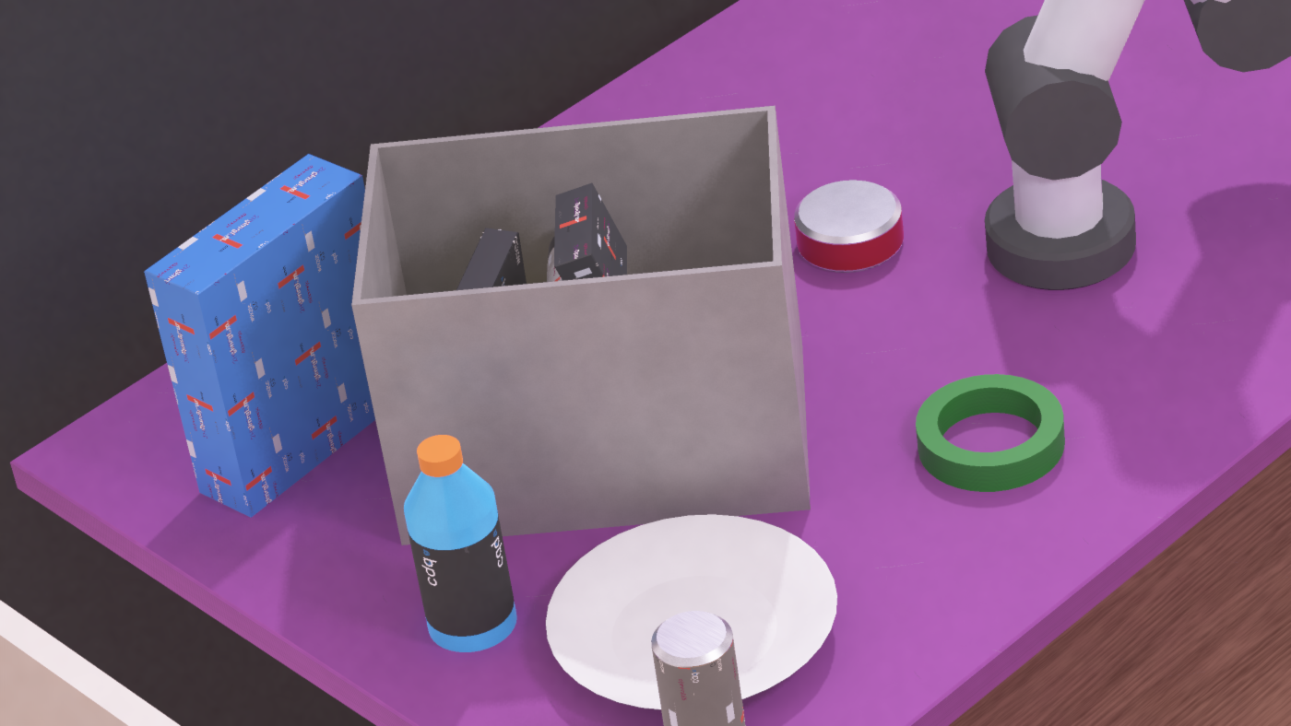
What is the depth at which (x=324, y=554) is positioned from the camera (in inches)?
104.01

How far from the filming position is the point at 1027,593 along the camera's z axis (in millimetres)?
2517

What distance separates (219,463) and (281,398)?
6.8 centimetres

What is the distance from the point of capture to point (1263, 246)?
2.805m

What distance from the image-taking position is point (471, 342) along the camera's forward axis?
2.526m

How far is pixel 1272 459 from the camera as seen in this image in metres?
2.640

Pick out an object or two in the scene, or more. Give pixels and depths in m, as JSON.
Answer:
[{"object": "plate", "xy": [687, 575], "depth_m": 2.568}, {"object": "can", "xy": [848, 226], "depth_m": 2.831}]

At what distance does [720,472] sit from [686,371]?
0.310 feet

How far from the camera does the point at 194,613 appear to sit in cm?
309.9

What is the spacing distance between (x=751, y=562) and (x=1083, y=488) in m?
0.249

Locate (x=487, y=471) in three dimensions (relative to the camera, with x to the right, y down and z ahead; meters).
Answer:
(-0.114, 0.078, 2.597)

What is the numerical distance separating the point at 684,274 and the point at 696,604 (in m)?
0.238

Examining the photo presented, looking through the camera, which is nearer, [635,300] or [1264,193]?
[635,300]

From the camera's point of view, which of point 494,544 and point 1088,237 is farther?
point 1088,237

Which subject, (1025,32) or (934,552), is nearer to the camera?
(934,552)

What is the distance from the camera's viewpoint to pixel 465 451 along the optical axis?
2.586 m

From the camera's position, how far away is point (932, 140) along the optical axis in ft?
9.757

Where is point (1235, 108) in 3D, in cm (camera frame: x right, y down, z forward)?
(48.4, -20.9, 295.9)
